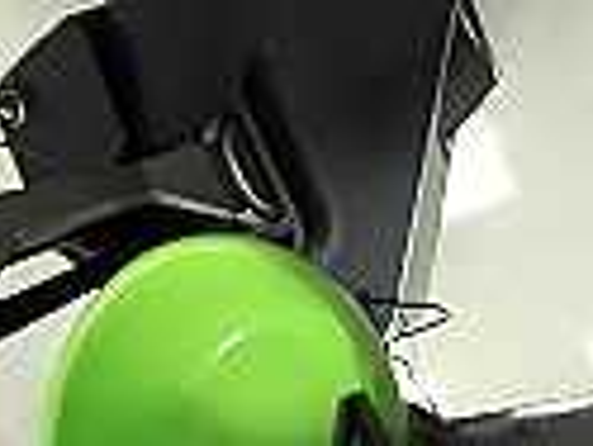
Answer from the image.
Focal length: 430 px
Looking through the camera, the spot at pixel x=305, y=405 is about 7 inches away.
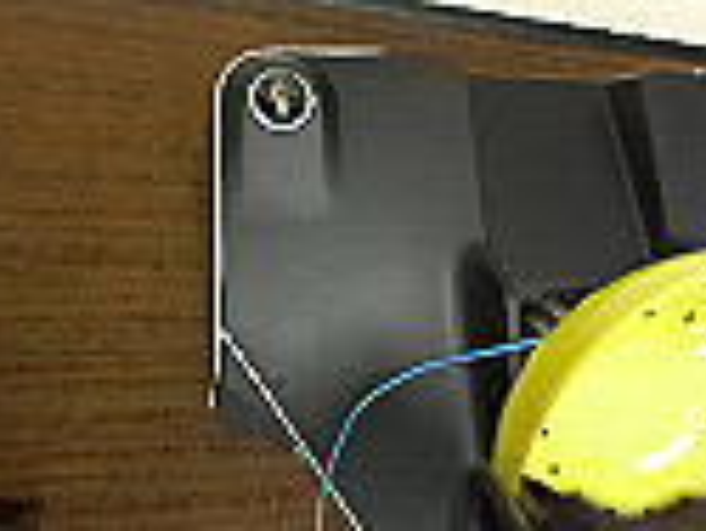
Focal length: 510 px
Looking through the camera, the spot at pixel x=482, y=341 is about 17 inches away.
